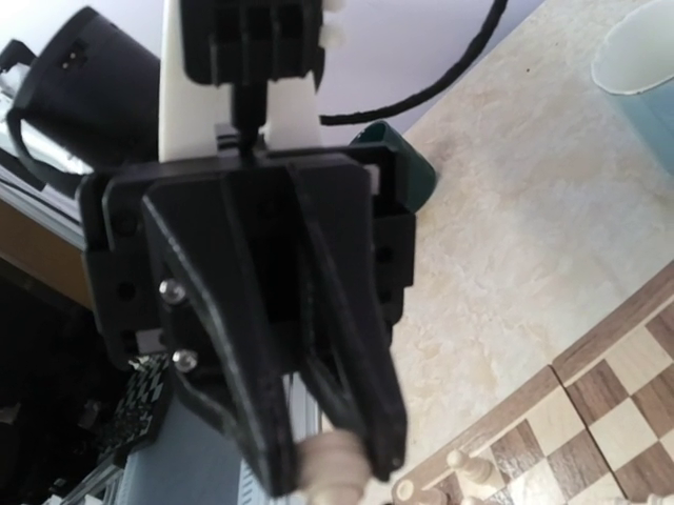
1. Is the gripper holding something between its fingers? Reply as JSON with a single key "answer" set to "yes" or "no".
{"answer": "yes"}
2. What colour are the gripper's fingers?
The gripper's fingers are black.
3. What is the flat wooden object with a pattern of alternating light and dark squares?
A chessboard
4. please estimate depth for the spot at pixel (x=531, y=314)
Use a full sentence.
The depth at the spot at pixel (x=531, y=314) is 385 millimetres.
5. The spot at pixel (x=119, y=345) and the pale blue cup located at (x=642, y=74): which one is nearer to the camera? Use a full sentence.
Looking at the spot at pixel (x=119, y=345) and the pale blue cup located at (x=642, y=74), the camera sits closer to the spot at pixel (x=119, y=345).
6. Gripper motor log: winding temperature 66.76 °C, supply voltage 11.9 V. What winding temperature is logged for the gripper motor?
The logged winding temperature is 66.76 °C.
